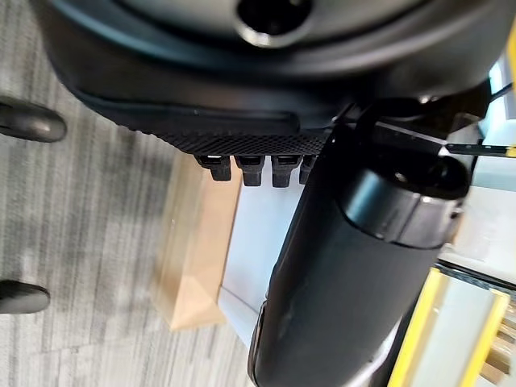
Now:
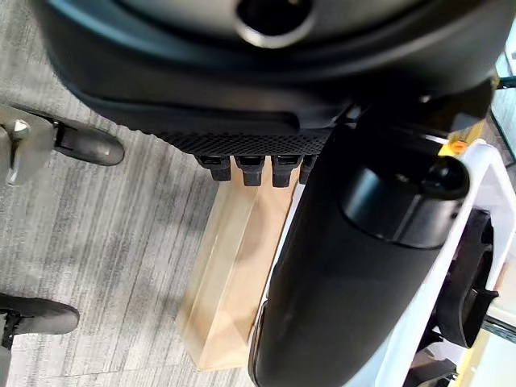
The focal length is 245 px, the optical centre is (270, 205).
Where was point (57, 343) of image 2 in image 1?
[32, 322]
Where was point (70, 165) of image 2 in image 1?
[11, 145]
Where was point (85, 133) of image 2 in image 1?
[20, 109]
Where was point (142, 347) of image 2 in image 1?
[119, 318]
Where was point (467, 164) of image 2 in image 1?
hidden
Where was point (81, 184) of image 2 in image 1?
[25, 163]
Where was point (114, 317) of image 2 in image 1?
[86, 292]
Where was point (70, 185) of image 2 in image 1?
[15, 166]
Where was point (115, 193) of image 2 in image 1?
[64, 171]
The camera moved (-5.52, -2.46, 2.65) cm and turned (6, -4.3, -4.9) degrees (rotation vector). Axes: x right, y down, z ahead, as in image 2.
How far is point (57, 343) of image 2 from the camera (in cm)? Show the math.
Same point in image 1: (32, 322)
Lens distortion: small
Without the rotation = (32, 322) rotated by (-6, 4.3, 4.9) degrees = (45, 325)
Shift in y = 325 - 343 = -18 px
Pixels from centre = 325 - 205 = 120 px
Depth = (focal length * move down - pixels from centre * move ahead) / shift = (245 * (-2.46) - 120 * 2.65) / (-18) = (-602.7 - 318) / (-18) = -920.7 / (-18) = 51.2 cm
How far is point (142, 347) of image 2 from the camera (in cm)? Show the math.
Same point in image 1: (119, 318)
Lens distortion: small
Without the rotation = (119, 318) rotated by (-6, 4.3, 4.9) degrees = (126, 332)
Shift in x = 126 - 142 = -16 px
Pixels from centre = 126 - 270 = -144 px
Depth = (focal length * move right - pixels from centre * move ahead) / shift = (245 * (-5.52) - (-144) * 2.65) / (-16) = (-1352.4 - (-381.6)) / (-16) = -970.8 / (-16) = 60.7 cm
